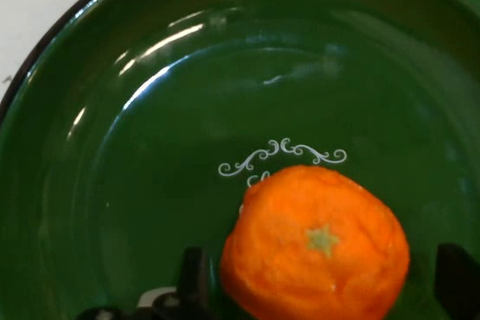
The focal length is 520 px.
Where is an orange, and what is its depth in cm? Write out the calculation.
Pixel: (316, 253)
Endpoints: (238, 219), (398, 294)
Size in pixels = √((398 − 238)² + (294 − 219)²) = 177 px
True size ≈ 5.7 cm
Distance from the camera = focal length × true size ÷ size in pixels = 520 × 5.7 ÷ 177 = 16.7 cm
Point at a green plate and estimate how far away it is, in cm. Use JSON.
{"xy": [58, 178], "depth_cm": 21.5}
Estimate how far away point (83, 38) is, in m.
0.21
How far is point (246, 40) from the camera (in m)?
0.23
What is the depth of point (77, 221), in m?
0.21
